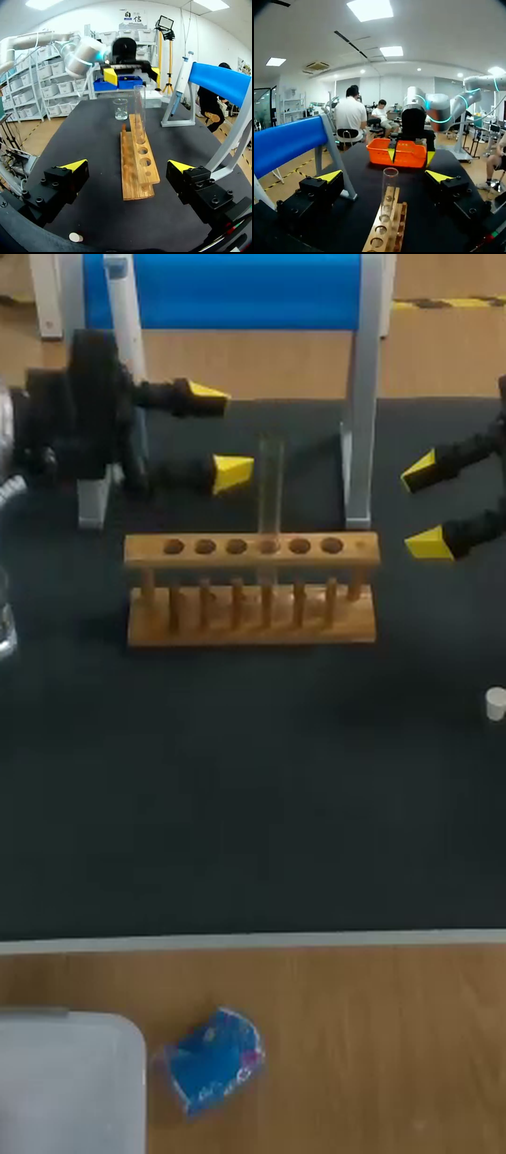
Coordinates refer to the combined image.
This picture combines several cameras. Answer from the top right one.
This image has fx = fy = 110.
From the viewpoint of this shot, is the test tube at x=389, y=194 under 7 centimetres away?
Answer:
No
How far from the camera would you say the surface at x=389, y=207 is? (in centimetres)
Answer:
About 14.9 centimetres
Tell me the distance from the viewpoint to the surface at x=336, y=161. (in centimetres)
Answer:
About 27.6 centimetres
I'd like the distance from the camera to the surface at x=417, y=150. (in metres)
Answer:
About 0.594 metres
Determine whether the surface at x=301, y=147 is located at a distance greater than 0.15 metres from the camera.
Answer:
Yes
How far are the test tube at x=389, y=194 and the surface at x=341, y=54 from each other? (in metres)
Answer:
About 3.617 metres
